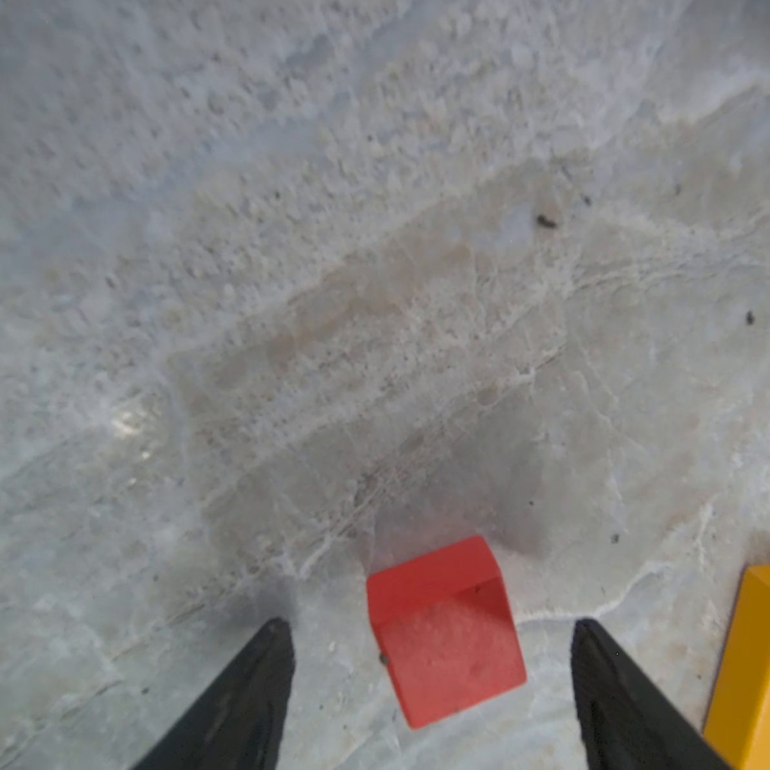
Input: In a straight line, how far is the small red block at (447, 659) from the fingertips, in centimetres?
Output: 0.5 cm
